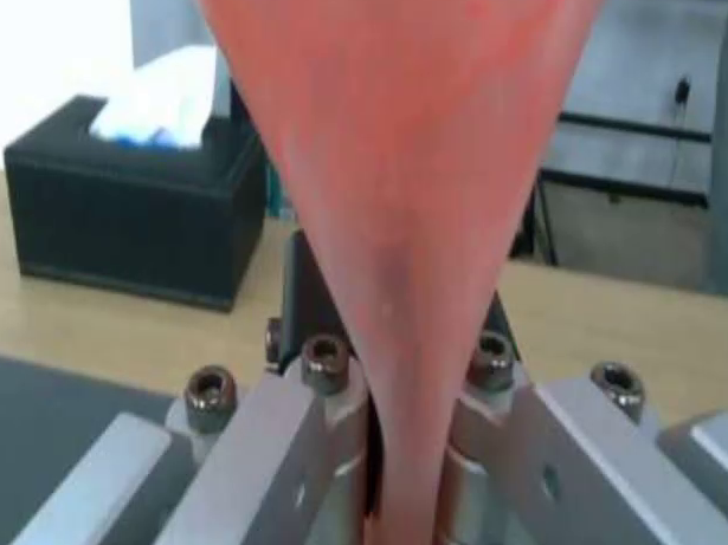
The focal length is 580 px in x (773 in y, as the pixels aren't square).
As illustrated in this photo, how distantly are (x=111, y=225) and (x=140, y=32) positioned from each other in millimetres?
204

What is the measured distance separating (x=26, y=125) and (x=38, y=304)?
20.2 centimetres

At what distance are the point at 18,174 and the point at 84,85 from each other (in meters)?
0.141

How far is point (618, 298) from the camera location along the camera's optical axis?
57.1cm

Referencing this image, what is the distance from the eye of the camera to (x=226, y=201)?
0.478 m

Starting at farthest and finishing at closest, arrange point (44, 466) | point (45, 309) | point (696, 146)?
1. point (696, 146)
2. point (45, 309)
3. point (44, 466)

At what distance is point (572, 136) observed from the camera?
9.288 feet

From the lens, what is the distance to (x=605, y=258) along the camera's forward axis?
2391 mm

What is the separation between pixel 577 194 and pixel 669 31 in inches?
26.27

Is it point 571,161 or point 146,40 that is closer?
point 146,40

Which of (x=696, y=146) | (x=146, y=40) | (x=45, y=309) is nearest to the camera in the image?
(x=45, y=309)

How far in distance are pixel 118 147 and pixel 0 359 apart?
16.5 cm

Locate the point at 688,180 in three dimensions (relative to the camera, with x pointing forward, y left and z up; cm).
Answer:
(278.9, -151.6, 33.1)

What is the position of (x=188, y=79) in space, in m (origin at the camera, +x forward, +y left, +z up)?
(0.531, 0.168, 0.139)

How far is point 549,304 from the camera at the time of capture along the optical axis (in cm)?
54.4

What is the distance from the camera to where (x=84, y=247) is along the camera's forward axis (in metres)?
0.499

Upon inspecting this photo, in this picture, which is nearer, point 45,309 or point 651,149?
point 45,309

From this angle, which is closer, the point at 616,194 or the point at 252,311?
the point at 252,311

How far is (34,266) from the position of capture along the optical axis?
0.511 m

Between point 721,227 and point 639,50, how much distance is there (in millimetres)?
1978

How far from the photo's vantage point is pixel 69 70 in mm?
575

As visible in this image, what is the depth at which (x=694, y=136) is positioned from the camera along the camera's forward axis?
2713 mm

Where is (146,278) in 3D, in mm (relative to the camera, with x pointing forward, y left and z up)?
(510, 199, -4)
